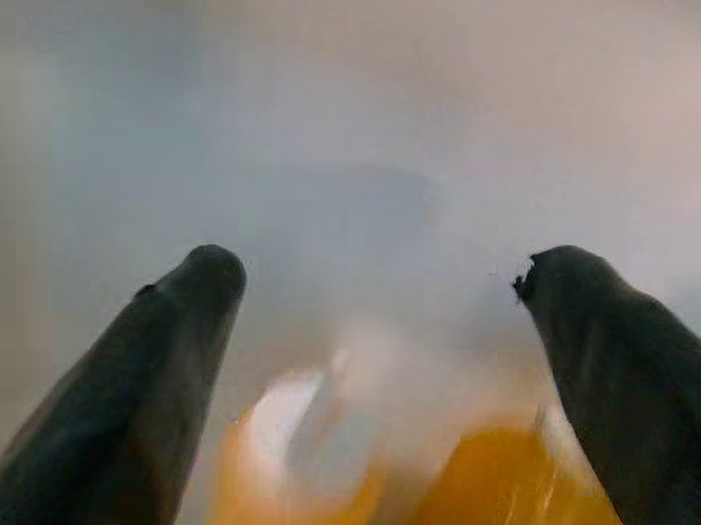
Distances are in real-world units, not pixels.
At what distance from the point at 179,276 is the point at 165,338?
0.02 m

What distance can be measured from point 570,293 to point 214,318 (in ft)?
0.20

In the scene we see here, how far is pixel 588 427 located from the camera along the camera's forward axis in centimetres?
7.8

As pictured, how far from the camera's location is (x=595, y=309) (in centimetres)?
7.6

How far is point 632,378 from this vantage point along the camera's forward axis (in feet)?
0.22

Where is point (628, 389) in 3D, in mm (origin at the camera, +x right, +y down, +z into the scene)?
(40, 18, 68)

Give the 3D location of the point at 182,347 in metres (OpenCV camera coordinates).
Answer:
(-0.024, 0.012, 0.068)

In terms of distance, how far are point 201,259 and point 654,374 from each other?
80 mm

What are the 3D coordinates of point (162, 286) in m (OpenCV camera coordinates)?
(-0.032, 0.004, 0.079)

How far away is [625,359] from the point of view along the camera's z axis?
0.222 ft

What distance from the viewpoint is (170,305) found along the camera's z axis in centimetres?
7.1

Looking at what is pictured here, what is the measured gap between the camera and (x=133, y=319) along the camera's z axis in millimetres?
67

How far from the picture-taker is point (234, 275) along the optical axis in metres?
0.10

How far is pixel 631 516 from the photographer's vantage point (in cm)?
7.0

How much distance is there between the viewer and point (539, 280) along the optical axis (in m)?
0.09
